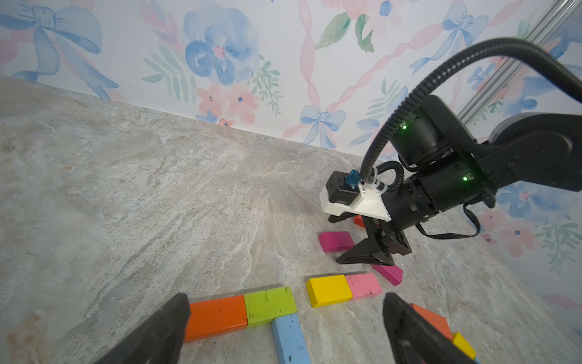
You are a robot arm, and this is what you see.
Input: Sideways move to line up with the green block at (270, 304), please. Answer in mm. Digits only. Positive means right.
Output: -18
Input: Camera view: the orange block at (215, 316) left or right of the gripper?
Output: left
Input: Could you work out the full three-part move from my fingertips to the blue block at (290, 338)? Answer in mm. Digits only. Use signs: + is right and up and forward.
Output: [3, -142, 59]
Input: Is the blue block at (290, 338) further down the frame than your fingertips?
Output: yes
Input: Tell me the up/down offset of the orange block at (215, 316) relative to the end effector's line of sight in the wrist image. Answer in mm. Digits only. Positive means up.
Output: -112
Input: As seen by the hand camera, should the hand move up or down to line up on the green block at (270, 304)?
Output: down
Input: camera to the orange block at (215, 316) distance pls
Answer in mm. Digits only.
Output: 202
